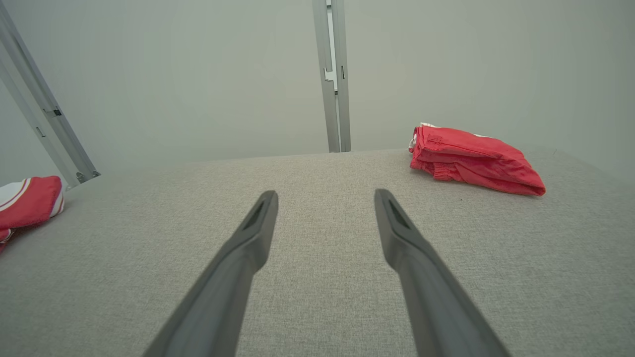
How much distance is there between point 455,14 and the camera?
596 mm

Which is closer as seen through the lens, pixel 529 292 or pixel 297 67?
pixel 529 292

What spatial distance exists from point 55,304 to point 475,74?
924 millimetres

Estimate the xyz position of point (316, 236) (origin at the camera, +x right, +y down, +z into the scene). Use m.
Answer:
(0.000, 0.068, 0.284)

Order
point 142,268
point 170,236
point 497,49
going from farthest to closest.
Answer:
point 497,49 → point 170,236 → point 142,268

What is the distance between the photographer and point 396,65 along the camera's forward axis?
67.2 cm

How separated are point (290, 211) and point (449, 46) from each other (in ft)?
2.05

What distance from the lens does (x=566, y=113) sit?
0.67 metres

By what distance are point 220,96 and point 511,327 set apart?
835mm

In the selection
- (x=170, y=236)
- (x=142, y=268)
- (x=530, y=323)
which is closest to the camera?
(x=530, y=323)

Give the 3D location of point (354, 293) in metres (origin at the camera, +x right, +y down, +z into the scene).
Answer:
(0.034, 0.104, 0.220)

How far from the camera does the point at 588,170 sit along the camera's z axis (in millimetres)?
358

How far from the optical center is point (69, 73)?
0.78 m

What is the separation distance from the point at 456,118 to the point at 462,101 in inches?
1.90

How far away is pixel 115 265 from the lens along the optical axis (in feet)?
0.94

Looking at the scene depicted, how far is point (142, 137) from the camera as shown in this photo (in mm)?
876

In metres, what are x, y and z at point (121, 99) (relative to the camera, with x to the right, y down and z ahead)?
(-0.666, -0.265, 0.813)

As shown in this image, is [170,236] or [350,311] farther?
[170,236]

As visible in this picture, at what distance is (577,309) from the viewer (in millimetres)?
186

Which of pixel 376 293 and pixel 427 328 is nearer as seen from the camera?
pixel 427 328

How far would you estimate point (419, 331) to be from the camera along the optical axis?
0.210 ft

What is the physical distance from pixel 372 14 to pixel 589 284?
67.0cm

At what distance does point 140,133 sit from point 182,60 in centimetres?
33.1
